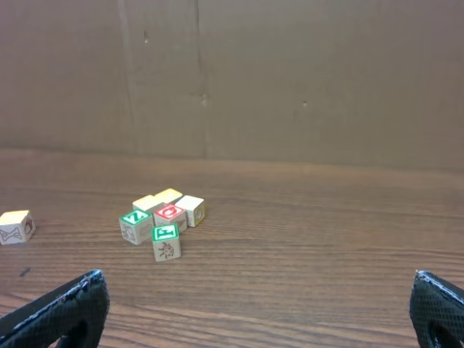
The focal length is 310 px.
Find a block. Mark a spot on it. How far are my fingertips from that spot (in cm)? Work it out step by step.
Where the fingertips would meet: pixel (256, 288), depth: about 9.5 cm
Block: pixel (14, 225), depth: about 38.9 cm
Ahead = object depth - fingertip depth = 38.9 - 9.5 = 29.4 cm
Right of the fingertips: about -30.5 cm
Down from the fingertips: about 3.1 cm
Distance = sqrt(ahead^2 + right^2 + down^2) = sqrt(29.4^2 + (-30.5)^2 + 3.1^2) = 42.5 cm
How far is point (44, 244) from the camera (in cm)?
39.6
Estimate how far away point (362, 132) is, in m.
0.595
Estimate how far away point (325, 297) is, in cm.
32.5
